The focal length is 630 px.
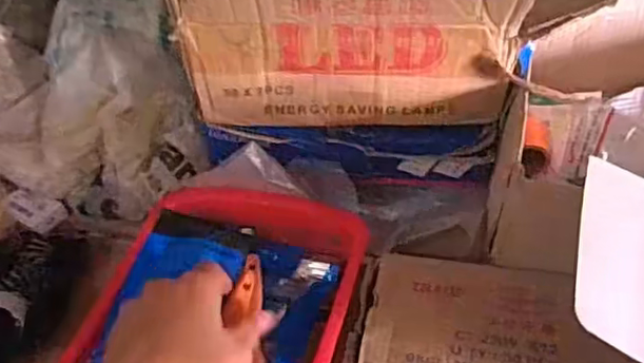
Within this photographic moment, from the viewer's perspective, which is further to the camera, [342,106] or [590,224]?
[342,106]

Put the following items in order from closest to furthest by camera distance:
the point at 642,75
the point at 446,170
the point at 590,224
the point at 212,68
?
the point at 590,224
the point at 212,68
the point at 446,170
the point at 642,75

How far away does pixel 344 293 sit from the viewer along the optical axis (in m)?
0.51

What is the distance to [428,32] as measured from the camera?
0.51 meters

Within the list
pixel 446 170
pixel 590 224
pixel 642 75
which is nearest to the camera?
pixel 590 224

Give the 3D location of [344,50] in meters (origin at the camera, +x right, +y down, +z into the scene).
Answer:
(0.020, -0.107, 0.529)

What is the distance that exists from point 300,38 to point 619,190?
272 mm

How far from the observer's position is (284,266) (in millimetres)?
568

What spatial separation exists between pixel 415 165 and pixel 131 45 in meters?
0.30

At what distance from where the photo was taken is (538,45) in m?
0.69

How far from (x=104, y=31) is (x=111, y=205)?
16.7cm

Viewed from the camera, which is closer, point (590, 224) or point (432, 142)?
point (590, 224)

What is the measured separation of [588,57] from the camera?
68.1cm

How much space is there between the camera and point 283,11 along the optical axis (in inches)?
19.79

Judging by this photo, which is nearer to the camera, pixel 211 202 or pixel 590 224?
pixel 590 224

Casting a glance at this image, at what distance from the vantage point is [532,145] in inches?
22.31

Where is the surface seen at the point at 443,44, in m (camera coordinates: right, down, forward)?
(0.100, -0.110, 0.520)

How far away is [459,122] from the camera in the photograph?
57.6 cm

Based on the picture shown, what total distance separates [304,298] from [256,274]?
0.150 feet

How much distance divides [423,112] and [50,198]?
39.7 centimetres

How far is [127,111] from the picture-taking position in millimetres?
647

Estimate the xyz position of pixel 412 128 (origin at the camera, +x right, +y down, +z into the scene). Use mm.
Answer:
(86, -48, 590)

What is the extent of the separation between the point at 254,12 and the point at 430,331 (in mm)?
284
